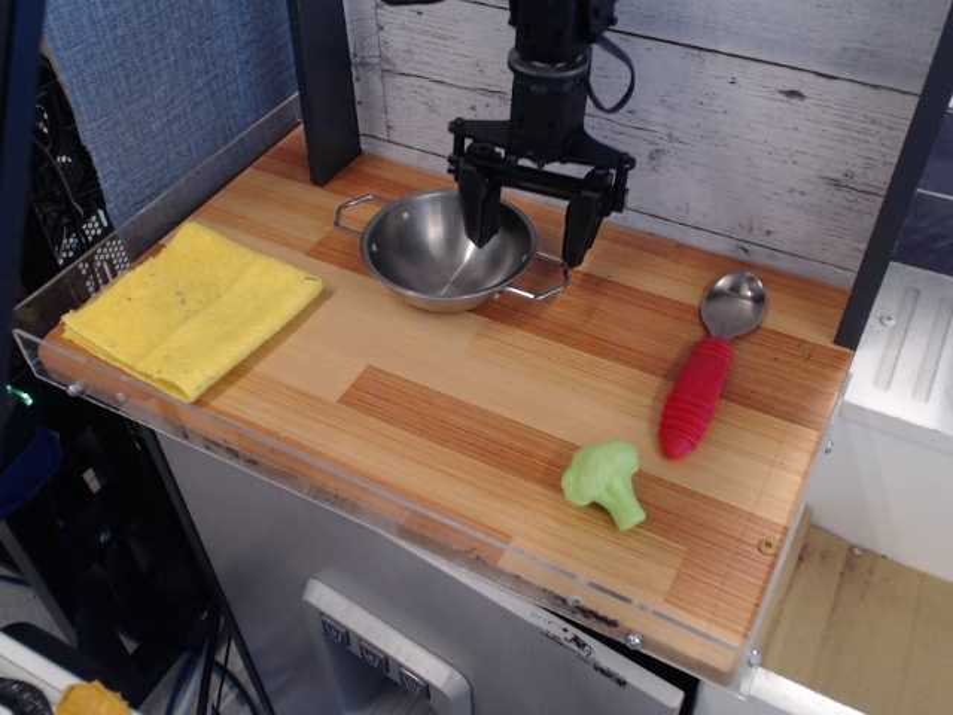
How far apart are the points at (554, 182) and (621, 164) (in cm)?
3.9
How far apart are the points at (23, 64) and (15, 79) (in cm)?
0.3
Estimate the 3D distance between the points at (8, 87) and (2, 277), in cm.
3.4
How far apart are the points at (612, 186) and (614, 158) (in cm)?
1.8
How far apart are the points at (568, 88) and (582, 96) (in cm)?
3.8
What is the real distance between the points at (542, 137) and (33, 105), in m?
0.328
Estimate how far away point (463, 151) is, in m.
0.497
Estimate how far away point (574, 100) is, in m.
0.462
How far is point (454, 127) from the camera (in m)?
0.484
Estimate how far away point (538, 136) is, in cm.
46.2
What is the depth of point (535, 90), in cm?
44.7
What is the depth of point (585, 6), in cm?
43.0
